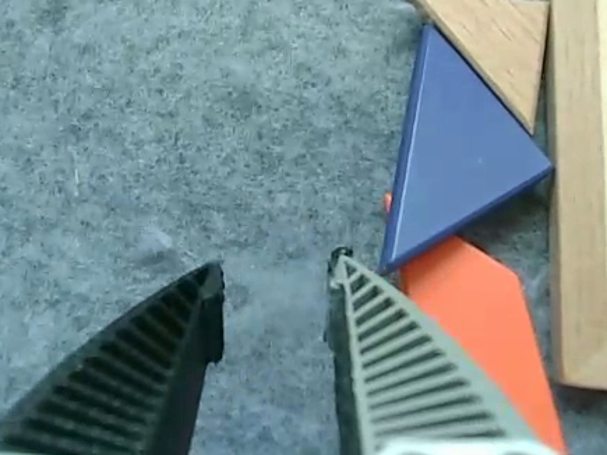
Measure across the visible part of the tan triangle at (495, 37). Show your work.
True size ≈ 2.2 cm
Edges: (469, 61), (537, 0)
Apparent size = √((537 - 469)² + (61 - 0)²) = 91 px
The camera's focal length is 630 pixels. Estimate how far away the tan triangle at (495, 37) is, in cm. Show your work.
Distance from the camera = focal length × true size / apparent size = 630 × 2.2 / 91 = 15.2 cm
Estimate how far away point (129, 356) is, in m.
0.101
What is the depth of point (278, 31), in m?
0.170
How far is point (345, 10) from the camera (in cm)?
16.9
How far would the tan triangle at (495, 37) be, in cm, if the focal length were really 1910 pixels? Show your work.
Distance from the camera = focal length × true size / apparent size = 1910 × 2.2 / 91 = 46.2 cm
